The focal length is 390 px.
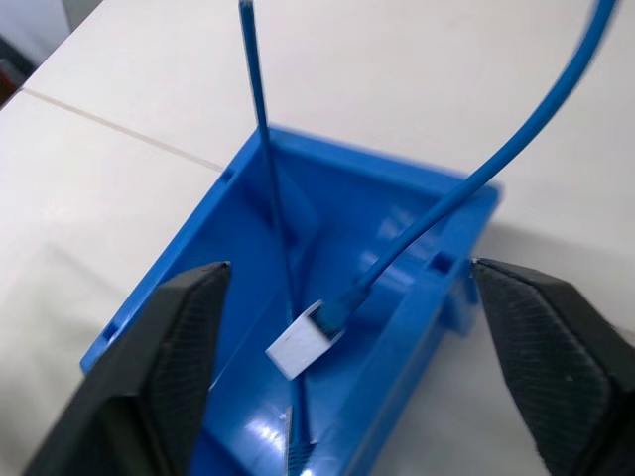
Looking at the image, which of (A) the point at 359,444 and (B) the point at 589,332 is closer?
(B) the point at 589,332

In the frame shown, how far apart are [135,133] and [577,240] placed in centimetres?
40.6

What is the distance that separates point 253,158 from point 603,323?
0.512ft

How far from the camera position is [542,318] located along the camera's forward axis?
2.81 inches

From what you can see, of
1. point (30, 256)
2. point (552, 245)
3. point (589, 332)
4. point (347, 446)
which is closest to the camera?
point (589, 332)

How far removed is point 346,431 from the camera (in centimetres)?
11.5

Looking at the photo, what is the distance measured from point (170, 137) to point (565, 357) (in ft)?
1.270

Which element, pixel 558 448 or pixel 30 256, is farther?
pixel 30 256

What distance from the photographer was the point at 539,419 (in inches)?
2.89

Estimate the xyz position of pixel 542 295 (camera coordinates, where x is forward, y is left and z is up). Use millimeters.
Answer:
(72, -42, -11)

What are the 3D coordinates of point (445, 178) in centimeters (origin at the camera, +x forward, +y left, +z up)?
(14.5, -5.0, 2.2)

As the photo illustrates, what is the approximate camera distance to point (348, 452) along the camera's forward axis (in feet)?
0.369

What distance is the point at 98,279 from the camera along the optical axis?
0.329 metres

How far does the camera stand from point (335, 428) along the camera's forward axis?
0.116 m

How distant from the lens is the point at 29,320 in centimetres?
33.8

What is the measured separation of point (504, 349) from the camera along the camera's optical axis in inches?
3.53

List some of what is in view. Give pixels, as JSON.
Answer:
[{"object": "blue cable", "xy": [466, 189]}]

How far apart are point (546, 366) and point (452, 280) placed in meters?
0.055
